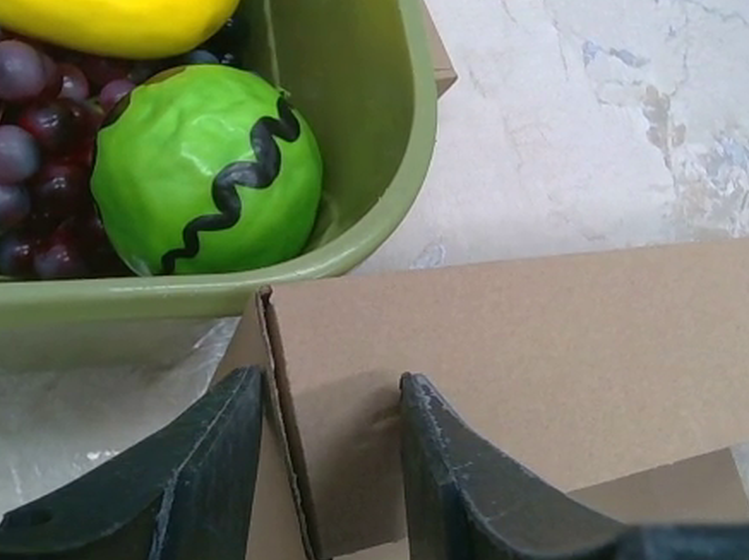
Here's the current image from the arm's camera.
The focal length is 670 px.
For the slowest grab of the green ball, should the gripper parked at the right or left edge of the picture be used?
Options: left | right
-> right
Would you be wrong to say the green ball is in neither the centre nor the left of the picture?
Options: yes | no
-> yes
